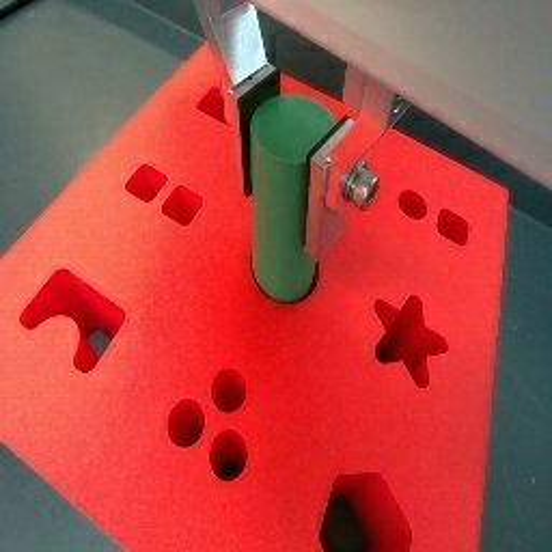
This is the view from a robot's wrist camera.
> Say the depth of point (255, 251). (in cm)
16 centimeters
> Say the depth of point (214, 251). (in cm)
17 centimeters
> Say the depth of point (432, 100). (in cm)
7 centimeters
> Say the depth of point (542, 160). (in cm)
6 centimeters
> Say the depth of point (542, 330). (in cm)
23 centimeters
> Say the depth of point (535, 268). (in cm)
26 centimeters
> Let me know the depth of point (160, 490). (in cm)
13 centimeters
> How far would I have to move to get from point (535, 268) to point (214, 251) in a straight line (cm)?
25 centimeters
